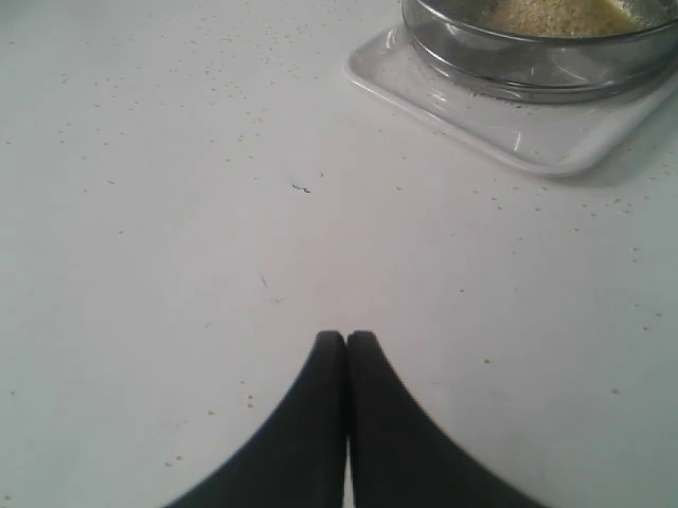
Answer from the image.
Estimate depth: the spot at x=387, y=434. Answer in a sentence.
The spot at x=387, y=434 has a depth from the camera of 76 mm.
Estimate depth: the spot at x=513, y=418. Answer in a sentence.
The spot at x=513, y=418 has a depth from the camera of 203 mm.
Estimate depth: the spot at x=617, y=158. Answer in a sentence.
The spot at x=617, y=158 has a depth from the camera of 300 mm.
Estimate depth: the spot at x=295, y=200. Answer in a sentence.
The spot at x=295, y=200 has a depth from the camera of 303 mm.
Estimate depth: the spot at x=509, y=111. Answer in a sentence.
The spot at x=509, y=111 has a depth from the camera of 336 mm.
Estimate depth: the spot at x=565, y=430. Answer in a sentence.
The spot at x=565, y=430 has a depth from the camera of 198 mm.
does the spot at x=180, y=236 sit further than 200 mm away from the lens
yes
